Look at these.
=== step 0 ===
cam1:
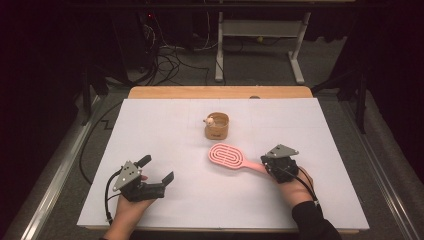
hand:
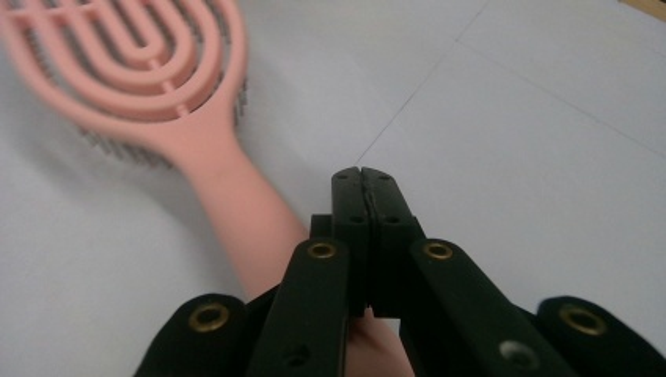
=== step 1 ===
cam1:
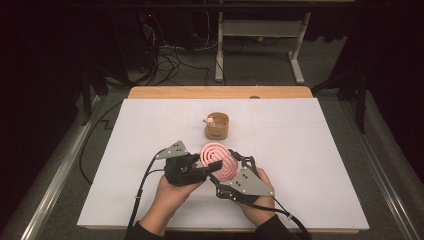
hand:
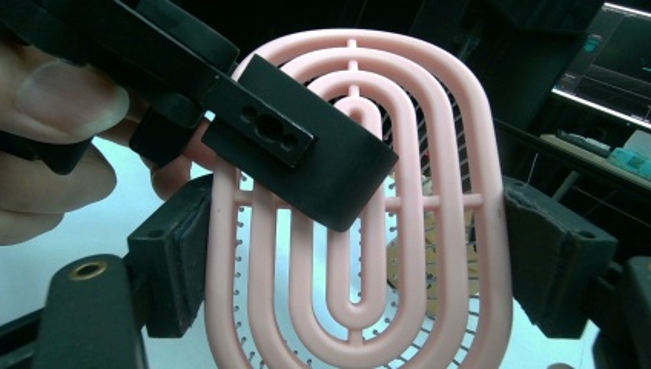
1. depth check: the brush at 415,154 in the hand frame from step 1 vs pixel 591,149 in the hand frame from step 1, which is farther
Pixel 591,149 in the hand frame from step 1
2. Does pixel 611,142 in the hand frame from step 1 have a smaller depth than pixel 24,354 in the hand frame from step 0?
No
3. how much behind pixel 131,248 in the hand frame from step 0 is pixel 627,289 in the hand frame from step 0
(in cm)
2.4 centimeters
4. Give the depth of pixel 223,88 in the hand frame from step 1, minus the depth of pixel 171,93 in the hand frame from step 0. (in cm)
-4.1 centimeters
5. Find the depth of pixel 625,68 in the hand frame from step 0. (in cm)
21.8 centimeters
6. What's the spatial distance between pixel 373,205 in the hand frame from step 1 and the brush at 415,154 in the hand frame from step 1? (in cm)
1.6 centimeters
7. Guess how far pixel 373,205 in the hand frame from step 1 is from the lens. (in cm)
7.7 centimeters
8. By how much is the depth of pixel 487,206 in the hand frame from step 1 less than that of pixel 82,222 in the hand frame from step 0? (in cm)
4.2 centimeters
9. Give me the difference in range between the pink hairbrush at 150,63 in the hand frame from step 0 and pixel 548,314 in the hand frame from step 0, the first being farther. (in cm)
5.7 centimeters
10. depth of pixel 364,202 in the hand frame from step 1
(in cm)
8.0 centimeters
